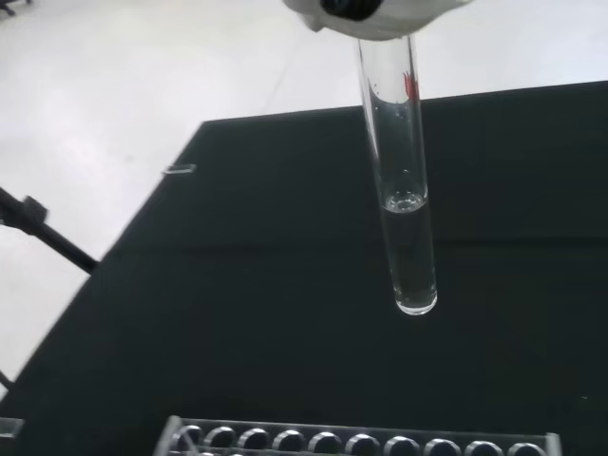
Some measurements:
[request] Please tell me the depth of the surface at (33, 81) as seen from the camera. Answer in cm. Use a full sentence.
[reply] From the lens, the surface at (33, 81) is about 264.2 cm away.
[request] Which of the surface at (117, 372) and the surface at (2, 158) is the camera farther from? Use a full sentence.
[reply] Between the surface at (2, 158) and the surface at (117, 372), the one that lies farther from the camera is the surface at (2, 158).
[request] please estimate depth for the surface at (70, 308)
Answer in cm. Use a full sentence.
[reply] In camera coordinates, the surface at (70, 308) has a depth of 64.6 cm.
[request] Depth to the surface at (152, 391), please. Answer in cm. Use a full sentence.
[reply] The distance from the camera to the surface at (152, 391) comes out to 52.4 cm.
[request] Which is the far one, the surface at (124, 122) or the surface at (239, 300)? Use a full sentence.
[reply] Depth comparison of the surface at (124, 122) and the surface at (239, 300): the farther is the surface at (124, 122).
